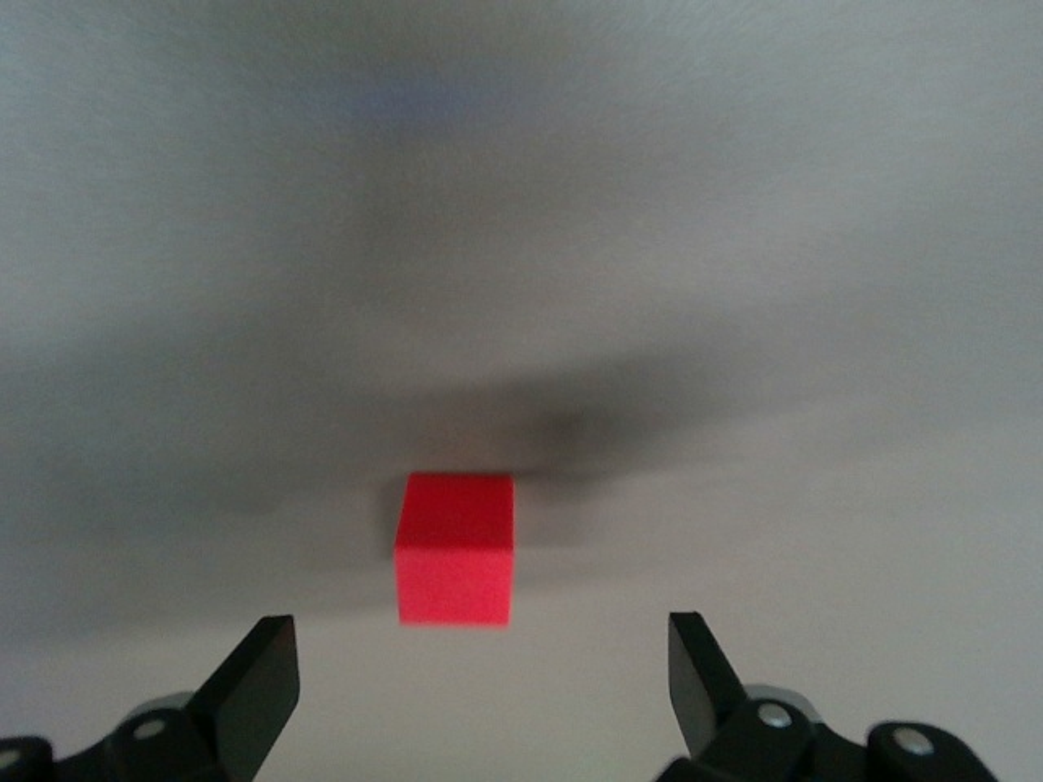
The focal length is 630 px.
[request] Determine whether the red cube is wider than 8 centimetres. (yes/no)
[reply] No.
